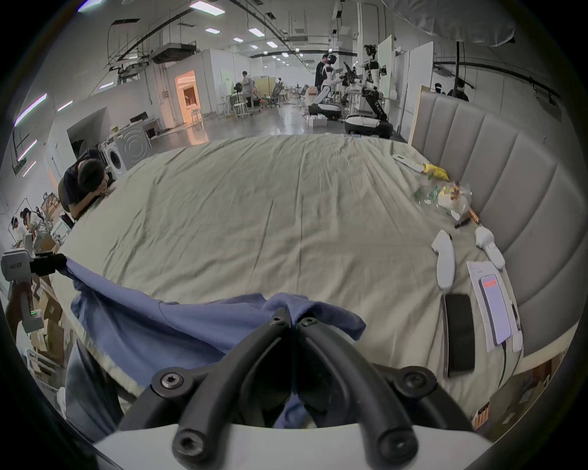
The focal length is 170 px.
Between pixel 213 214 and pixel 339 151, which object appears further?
pixel 339 151

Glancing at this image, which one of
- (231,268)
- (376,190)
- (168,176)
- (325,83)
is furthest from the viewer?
(325,83)

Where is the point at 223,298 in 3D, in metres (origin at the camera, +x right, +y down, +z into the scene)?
(-0.118, 0.105, 0.263)

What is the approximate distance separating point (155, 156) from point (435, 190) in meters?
1.614

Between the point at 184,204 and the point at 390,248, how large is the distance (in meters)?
0.550

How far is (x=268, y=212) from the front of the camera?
403mm

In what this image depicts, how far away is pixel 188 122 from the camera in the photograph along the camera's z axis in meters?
5.063

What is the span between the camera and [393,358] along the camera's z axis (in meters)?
0.183

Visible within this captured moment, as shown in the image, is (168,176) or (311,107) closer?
(168,176)

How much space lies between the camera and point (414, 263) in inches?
11.33

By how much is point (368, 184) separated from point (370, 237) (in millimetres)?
216

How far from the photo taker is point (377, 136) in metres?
2.035

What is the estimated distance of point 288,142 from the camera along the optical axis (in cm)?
74.9

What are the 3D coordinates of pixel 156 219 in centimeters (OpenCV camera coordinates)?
(-40.9, -4.7, 40.8)

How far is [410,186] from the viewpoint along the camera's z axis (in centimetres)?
46.4

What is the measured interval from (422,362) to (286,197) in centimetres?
45.2

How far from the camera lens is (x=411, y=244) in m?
0.321

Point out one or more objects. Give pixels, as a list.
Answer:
- shirt (178,325)
- headboard (496,203)
